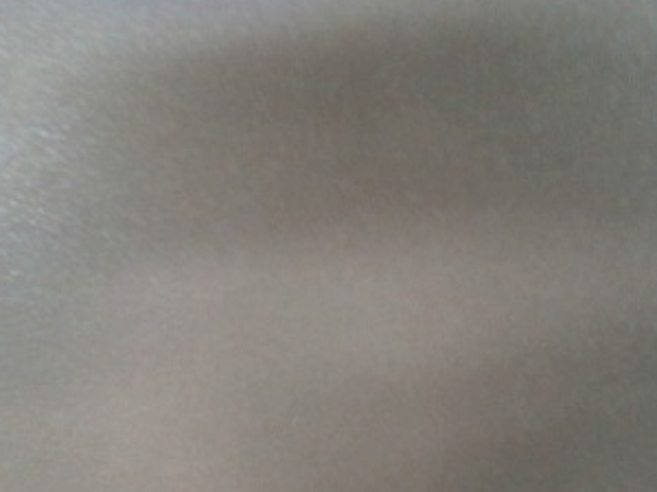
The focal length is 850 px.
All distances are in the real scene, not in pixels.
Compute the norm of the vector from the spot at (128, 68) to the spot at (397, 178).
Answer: about 1.7 in
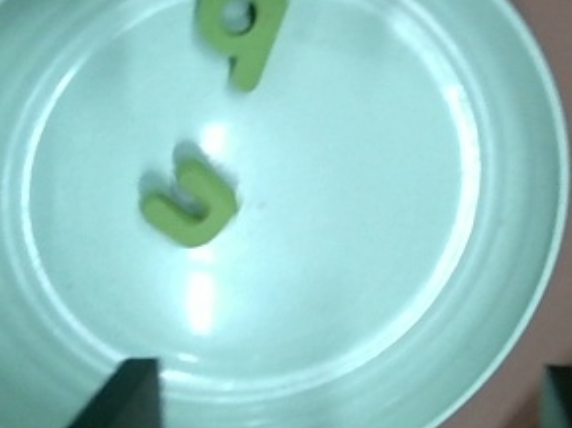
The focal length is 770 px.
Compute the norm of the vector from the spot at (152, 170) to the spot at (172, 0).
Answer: about 2.1 in
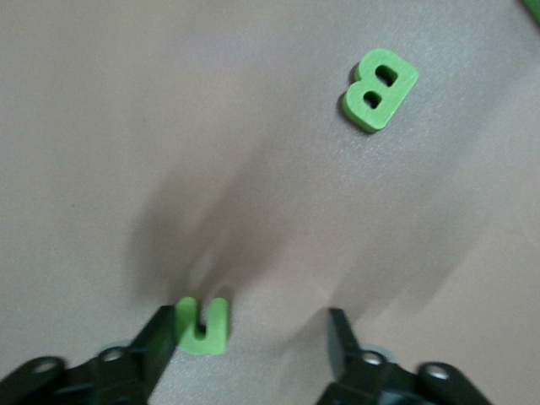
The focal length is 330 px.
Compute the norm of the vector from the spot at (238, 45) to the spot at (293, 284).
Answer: about 4.4 in
